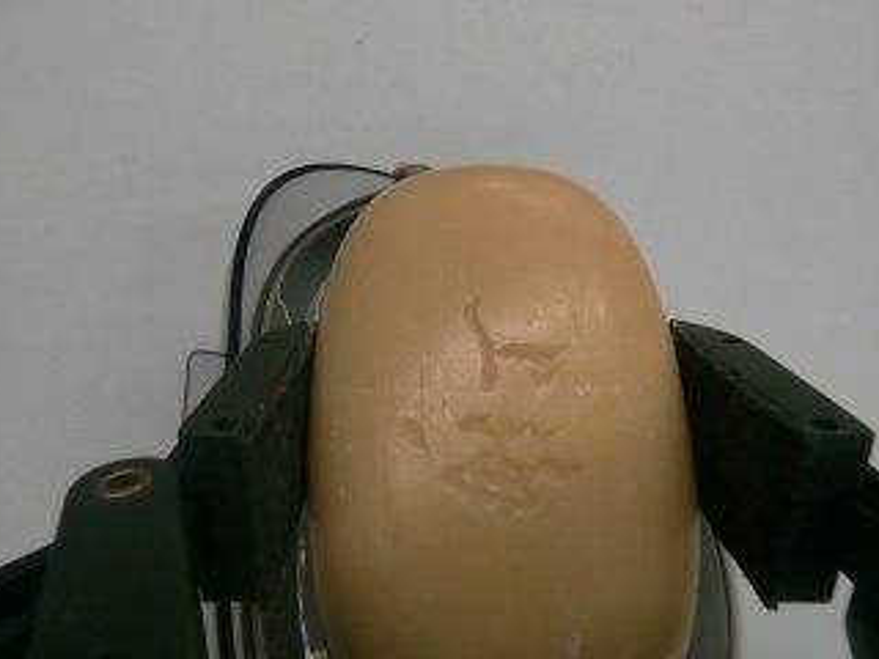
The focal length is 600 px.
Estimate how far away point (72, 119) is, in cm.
19.9
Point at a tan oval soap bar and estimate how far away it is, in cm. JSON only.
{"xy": [504, 492], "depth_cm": 7.4}
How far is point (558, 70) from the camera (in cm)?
23.0
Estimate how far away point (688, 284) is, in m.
0.188
